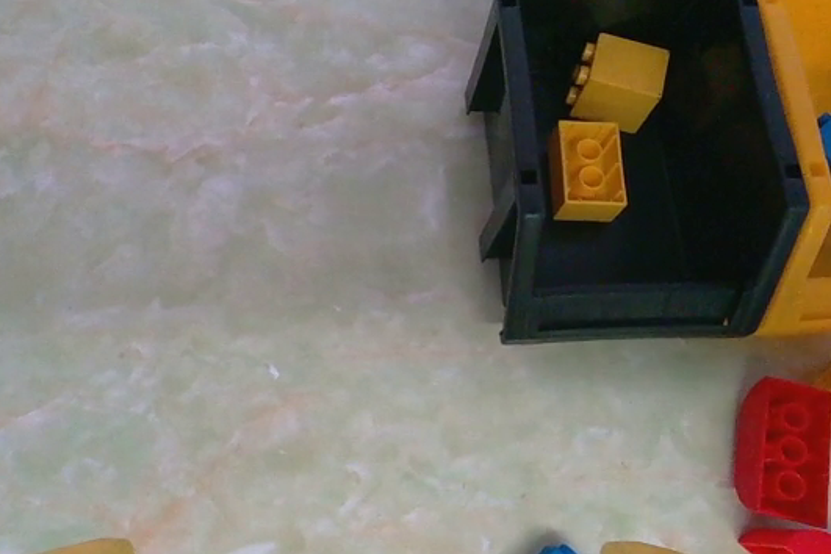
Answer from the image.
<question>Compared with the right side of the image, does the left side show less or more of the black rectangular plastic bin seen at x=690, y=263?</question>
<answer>less</answer>
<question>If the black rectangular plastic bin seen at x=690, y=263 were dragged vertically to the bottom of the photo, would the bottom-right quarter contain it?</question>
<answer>yes</answer>
